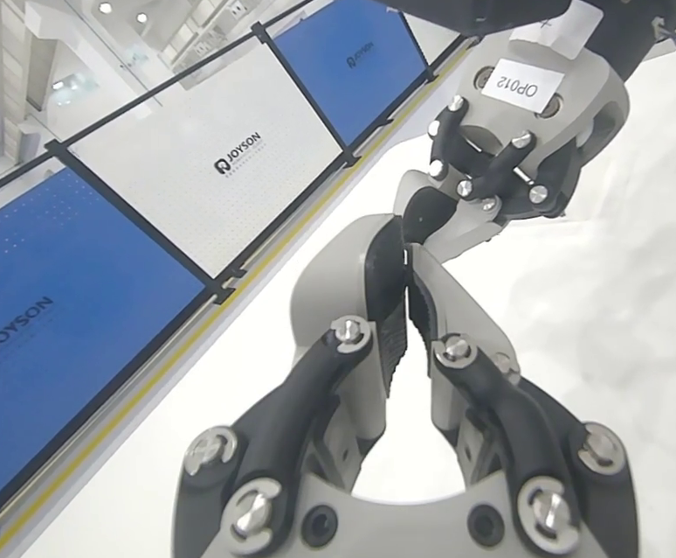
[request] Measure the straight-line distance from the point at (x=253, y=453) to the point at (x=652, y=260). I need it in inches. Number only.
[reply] 11.1
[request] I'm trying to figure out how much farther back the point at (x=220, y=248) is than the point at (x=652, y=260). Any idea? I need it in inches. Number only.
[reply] 98.7
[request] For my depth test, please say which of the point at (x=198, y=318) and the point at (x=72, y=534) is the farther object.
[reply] point at (x=198, y=318)
